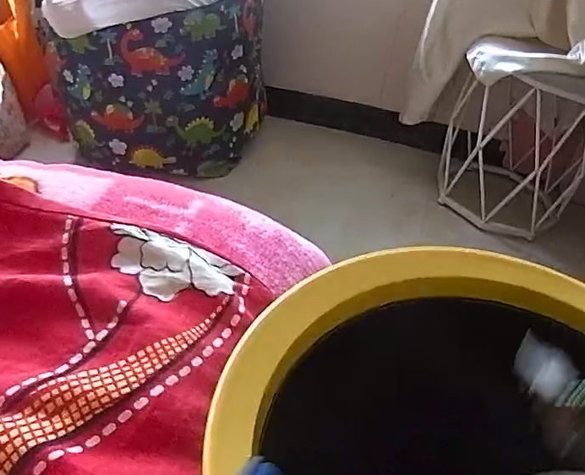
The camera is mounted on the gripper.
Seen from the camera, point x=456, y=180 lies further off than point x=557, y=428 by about 0.94 meters.
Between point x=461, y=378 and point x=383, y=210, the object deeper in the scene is point x=383, y=210.
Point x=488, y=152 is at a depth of 1.41 meters.
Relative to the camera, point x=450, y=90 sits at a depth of 1.24 meters.
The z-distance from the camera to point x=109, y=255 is 0.28 meters.
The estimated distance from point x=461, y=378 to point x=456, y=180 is 0.99 meters.
